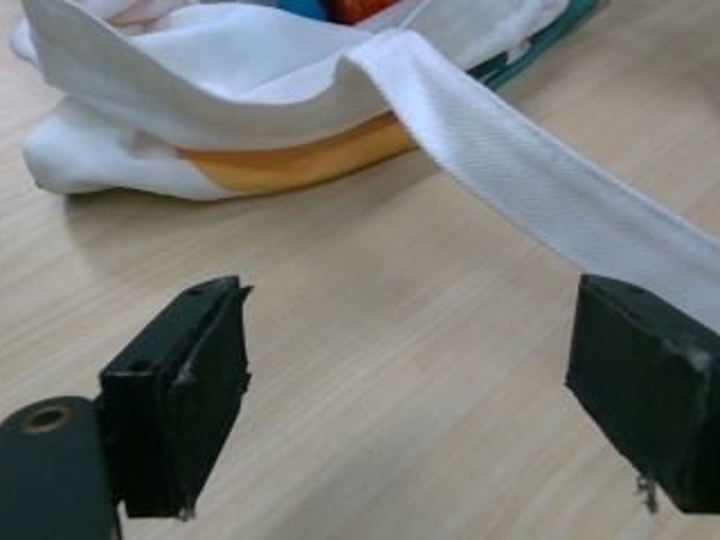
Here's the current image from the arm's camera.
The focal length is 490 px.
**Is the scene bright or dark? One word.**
Bright

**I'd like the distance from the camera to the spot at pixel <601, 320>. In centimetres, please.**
Approx. 8.7cm

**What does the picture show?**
A black two-jawed gripper is open above a light wood-grain surface, with a white fabric item that looks like a bag and its long white strap in front of it.

